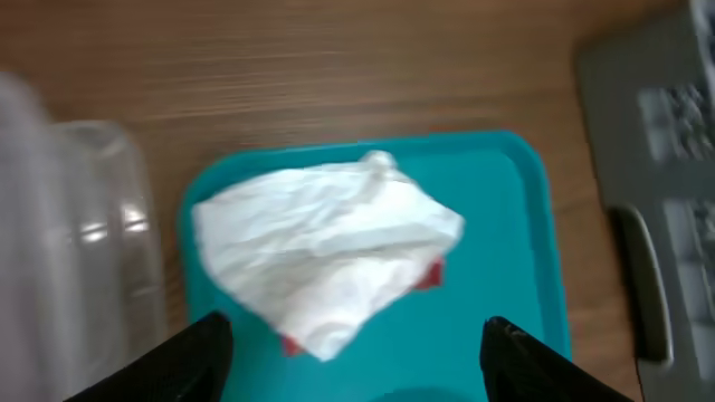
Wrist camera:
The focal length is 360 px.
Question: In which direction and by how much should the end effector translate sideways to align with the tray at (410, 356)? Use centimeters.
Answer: 4.3 cm right

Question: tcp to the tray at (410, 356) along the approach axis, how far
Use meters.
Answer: approx. 0.142 m

